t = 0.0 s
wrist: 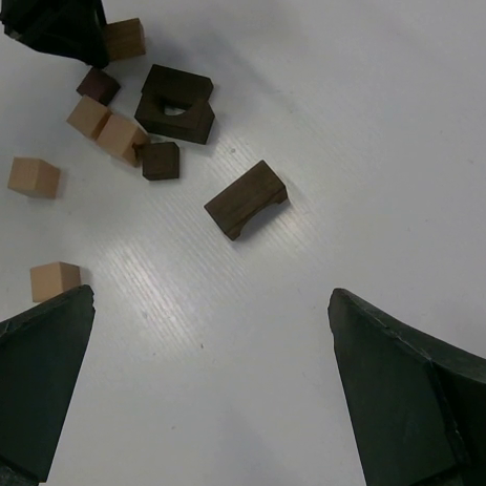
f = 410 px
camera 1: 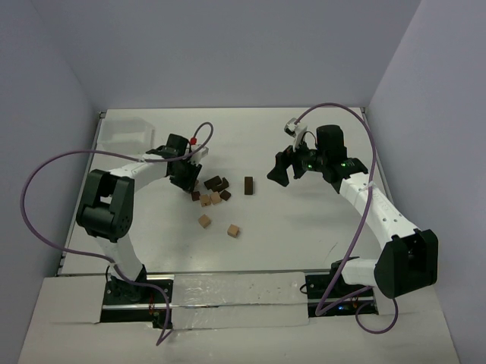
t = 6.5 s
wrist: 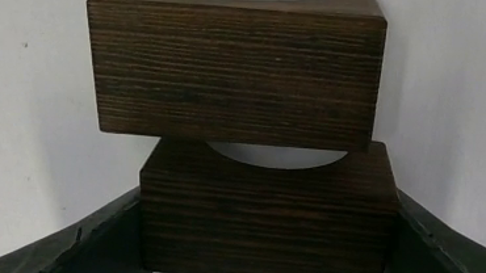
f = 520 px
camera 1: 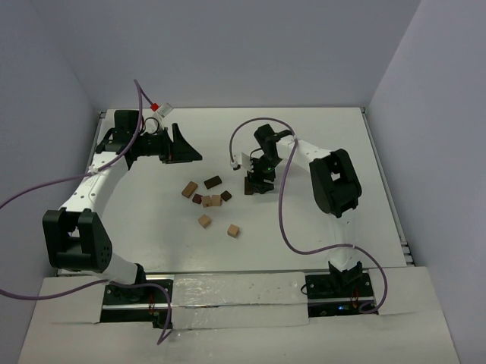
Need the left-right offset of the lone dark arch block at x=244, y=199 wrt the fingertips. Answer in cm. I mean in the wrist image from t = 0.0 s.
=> 2.0 centimetres to the right
